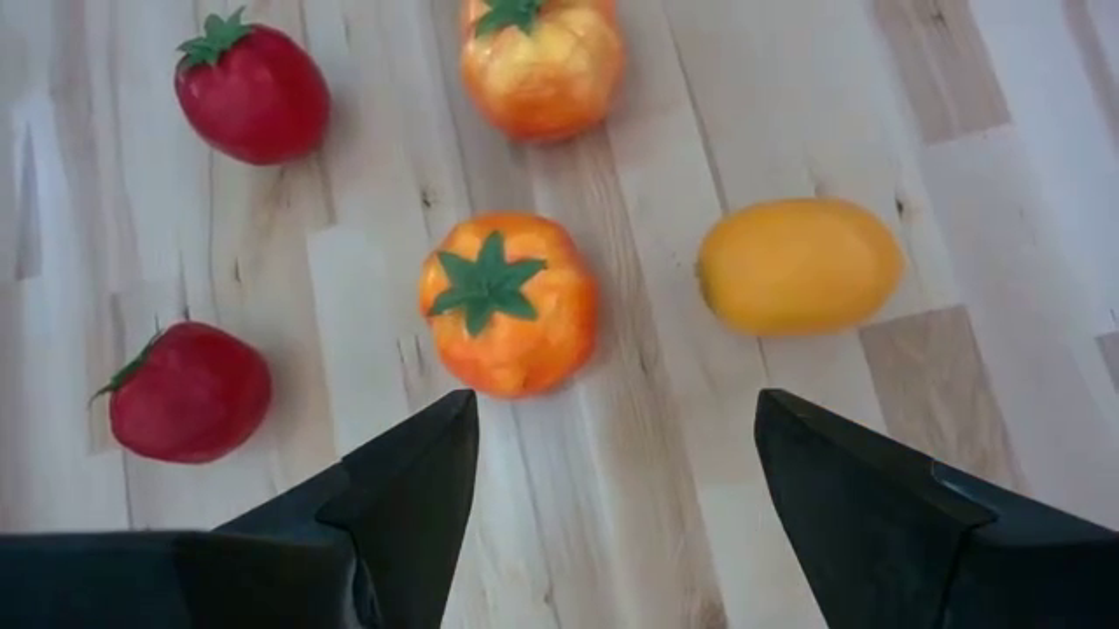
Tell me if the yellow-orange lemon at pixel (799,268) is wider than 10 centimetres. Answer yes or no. No
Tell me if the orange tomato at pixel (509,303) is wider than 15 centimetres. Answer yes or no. No
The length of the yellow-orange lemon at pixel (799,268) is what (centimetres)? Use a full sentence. Along its longest axis, the yellow-orange lemon at pixel (799,268) measures 7.8 centimetres.
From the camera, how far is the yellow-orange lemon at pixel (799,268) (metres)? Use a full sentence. The camera is separated from the yellow-orange lemon at pixel (799,268) by 0.214 metres.
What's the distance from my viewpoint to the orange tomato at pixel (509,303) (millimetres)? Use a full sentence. The depth of the orange tomato at pixel (509,303) is 224 millimetres.
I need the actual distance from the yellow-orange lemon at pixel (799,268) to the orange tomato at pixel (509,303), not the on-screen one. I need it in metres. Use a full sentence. The distance of the yellow-orange lemon at pixel (799,268) from the orange tomato at pixel (509,303) is about 0.112 metres.
